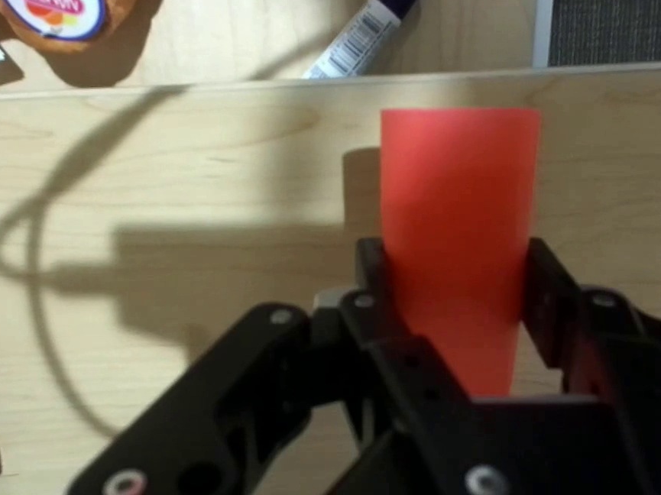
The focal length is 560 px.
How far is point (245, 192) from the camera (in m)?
0.22
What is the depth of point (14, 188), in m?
0.22
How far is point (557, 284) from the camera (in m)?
0.14
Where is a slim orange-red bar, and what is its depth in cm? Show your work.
Pixel: (456, 152)
Endpoints: (386, 251), (525, 253)
Size in pixels = √((525 − 386)² + (253 − 251)²) = 139 px
True size ≈ 3.9 cm
Depth = focal length × true size / size in pixels = 560 × 3.9 / 139 = 15.7 cm
